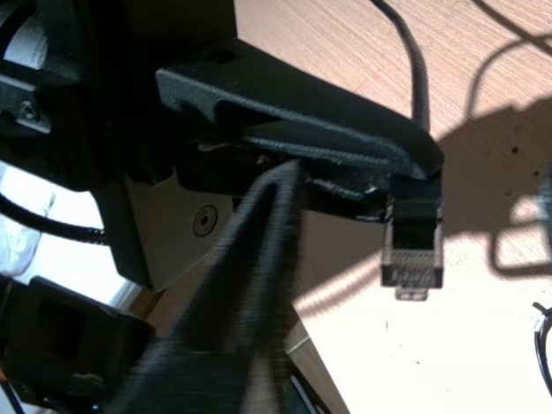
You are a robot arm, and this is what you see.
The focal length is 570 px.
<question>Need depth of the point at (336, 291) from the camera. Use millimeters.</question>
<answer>Around 464 millimeters</answer>
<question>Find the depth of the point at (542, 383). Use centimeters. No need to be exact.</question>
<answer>Around 31 centimeters</answer>
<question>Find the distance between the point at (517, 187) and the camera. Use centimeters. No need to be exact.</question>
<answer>Around 36 centimeters</answer>
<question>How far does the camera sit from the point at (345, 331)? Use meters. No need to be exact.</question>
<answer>Around 0.44 meters</answer>
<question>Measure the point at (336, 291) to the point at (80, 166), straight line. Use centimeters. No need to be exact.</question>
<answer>Around 32 centimeters</answer>
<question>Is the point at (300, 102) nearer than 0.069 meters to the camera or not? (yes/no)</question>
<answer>No</answer>
